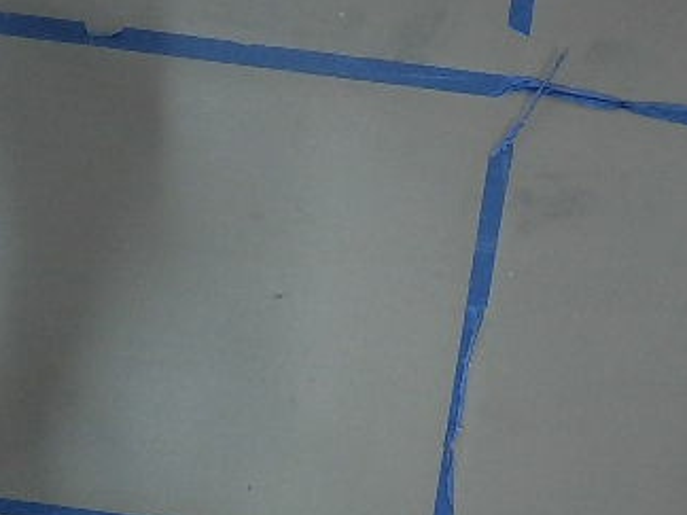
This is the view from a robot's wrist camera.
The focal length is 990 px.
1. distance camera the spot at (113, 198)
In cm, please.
46.1
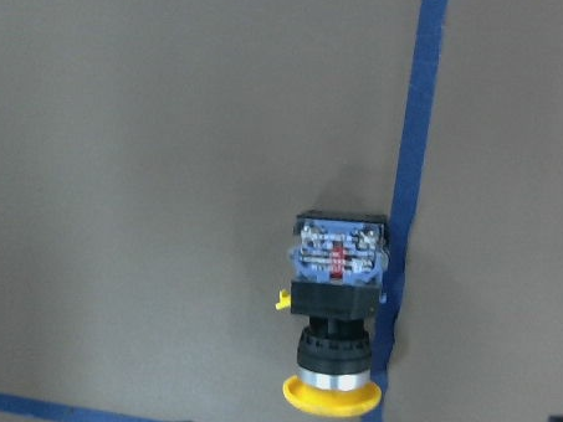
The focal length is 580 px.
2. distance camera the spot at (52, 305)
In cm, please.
26.6
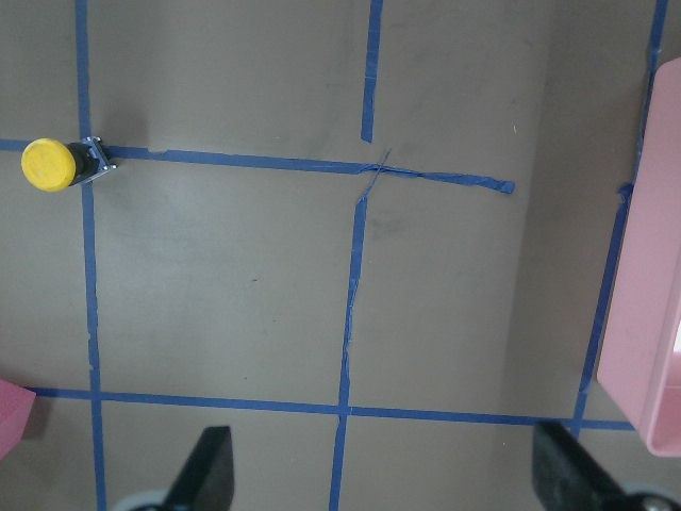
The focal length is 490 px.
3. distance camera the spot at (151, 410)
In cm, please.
49.0
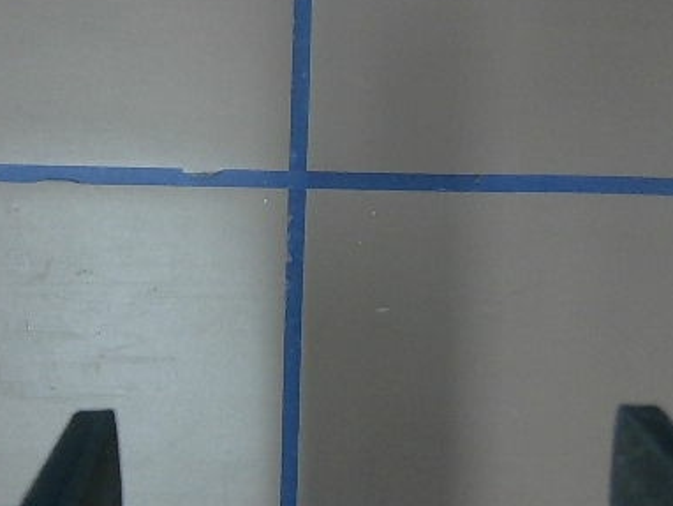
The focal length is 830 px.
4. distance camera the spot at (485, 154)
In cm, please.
45.6
